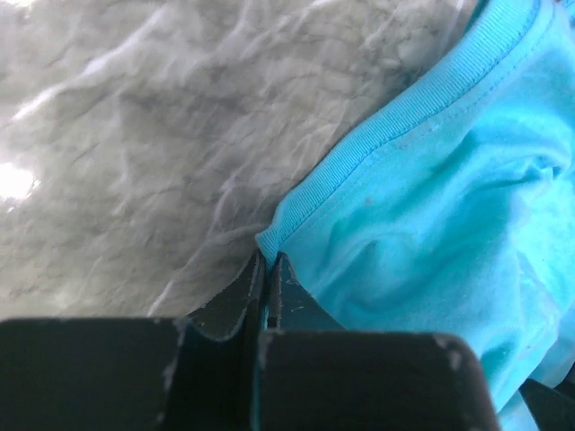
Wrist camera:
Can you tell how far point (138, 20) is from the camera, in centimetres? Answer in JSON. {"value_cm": 10.1}
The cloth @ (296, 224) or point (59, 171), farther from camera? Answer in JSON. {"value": "cloth @ (296, 224)"}
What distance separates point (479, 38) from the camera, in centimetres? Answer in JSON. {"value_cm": 13.2}
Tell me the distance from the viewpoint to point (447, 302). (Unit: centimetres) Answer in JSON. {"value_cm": 16.5}
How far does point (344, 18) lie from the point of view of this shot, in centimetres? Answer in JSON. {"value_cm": 12.5}
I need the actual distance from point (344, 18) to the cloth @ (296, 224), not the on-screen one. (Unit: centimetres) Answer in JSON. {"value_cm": 8.0}
